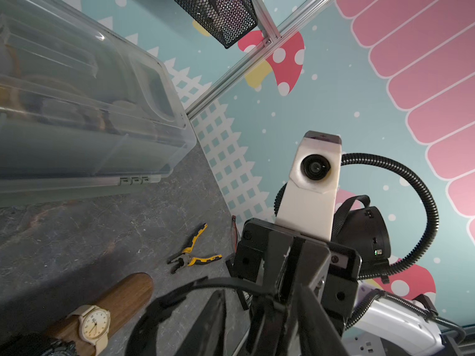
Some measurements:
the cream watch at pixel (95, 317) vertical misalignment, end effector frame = 16.8 cm down
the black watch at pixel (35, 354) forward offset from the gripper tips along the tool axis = 4.9 cm
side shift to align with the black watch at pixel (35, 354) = 21.7 cm to the left
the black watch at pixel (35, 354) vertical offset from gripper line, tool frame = 14.2 cm down
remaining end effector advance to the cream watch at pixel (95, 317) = 9.8 cm
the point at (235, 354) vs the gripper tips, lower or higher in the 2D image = lower
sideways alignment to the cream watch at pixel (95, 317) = 20.3 cm to the left
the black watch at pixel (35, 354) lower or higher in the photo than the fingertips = lower
